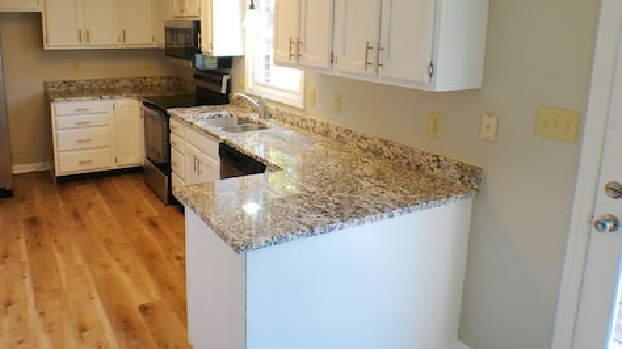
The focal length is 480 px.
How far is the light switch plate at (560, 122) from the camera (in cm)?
186.9
